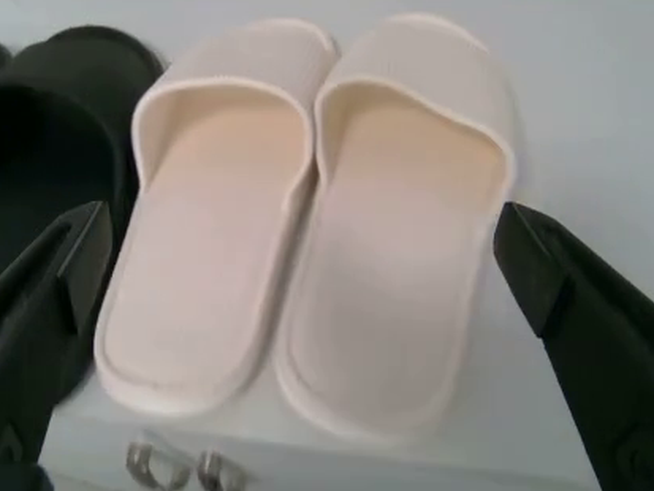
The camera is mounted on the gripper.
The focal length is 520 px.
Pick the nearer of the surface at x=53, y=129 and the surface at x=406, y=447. the surface at x=406, y=447
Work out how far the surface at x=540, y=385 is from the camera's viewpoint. approximately 23.3 cm
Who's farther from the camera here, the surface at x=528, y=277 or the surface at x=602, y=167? the surface at x=602, y=167
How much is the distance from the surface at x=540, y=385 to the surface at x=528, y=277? approximately 14.0 cm
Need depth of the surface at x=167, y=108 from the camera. approximately 26.2 cm
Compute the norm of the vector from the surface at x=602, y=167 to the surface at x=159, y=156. approximately 24.2 cm
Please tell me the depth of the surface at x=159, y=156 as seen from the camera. approximately 26.7 cm
